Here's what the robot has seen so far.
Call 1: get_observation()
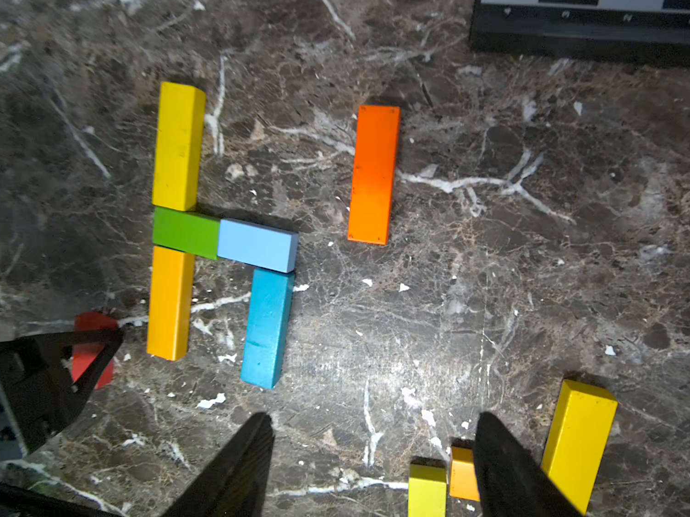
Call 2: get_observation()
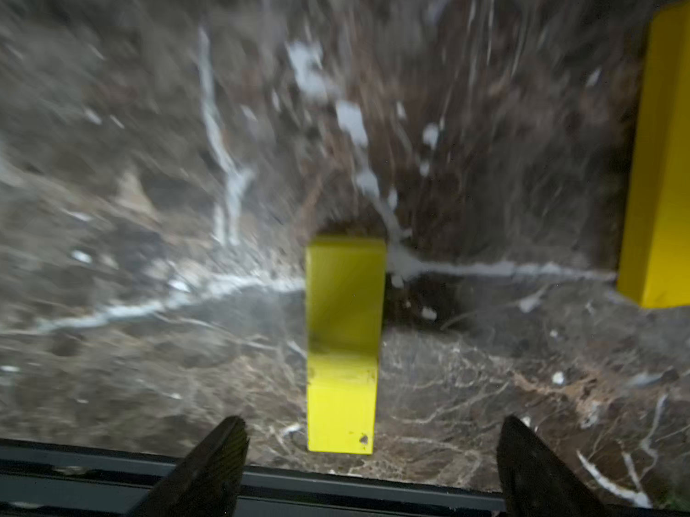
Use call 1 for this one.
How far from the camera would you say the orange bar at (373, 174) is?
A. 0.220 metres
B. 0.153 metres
A.
